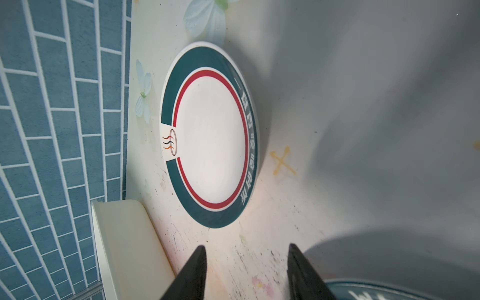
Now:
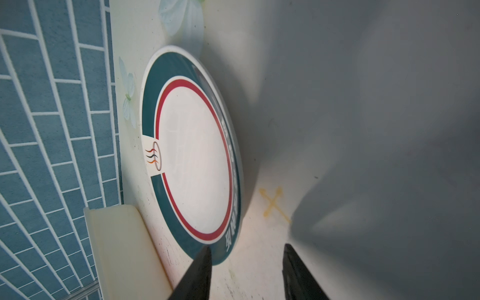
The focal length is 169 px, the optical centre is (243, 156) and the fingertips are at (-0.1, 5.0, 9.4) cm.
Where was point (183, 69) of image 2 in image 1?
[208, 60]
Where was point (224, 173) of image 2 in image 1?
[240, 143]
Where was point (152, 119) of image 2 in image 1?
[171, 108]
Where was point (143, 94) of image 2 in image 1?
[166, 86]
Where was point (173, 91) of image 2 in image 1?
[195, 81]
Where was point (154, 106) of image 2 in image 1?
[174, 97]
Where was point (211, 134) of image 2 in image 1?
[230, 111]
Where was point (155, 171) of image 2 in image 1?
[171, 156]
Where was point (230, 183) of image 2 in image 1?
[246, 149]
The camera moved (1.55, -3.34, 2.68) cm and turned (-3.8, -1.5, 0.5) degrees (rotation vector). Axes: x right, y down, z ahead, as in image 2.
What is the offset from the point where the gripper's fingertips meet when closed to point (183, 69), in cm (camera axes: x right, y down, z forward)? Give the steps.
Match in image 1: (208, 60)
Lens distortion: small
Corrected for the turn = (208, 60) rotated by (3.8, 1.5, -0.5) degrees = (210, 45)
Parallax in x = 210 − 183 = 27 px
Pixels from centre = 210 − 243 = -33 px
Depth = (focal length × move right − pixels from centre × move ahead) / parallax = (169 × 1.55 − (-33) × 2.68) / 27 = (261.95 − (-88.44)) / 27 = 350.39 / 27 = 13.0 cm
Right of the camera ≈ -4.7 cm
Down from the camera ≈ -6.3 cm
Offset = (right, down, depth) − fingertips = (-4.7, -6.3, 13.0) − (-0.1, 5.0, 9.4) = (-4.6, -11.3, 3.6) cm
Between the fingers? no
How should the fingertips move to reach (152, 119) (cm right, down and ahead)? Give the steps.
Match in image 1: (171, 108)
Lens distortion: small
Corrected for the turn = (171, 108) rotated by (3.8, 1.5, -0.5) degrees = (174, 97)
Parallax in x = 174 − 152 = 22 px
Pixels from centre = 174 − 243 = -69 px
Depth = (focal length × move right − pixels from centre × move ahead) / parallax = (169 × 1.55 − (-69) × 2.68) / 22 = (261.95 − (-184.92)) / 22 = 446.87 / 22 = 20.3 cm
Right of the camera ≈ -11.1 cm
Down from the camera ≈ -4.2 cm
Offset = (right, down, depth) − fingertips = (-11.1, -4.2, 20.3) − (-0.1, 5.0, 9.4) = (-11.0, -9.2, 10.9) cm
Between the fingers? no
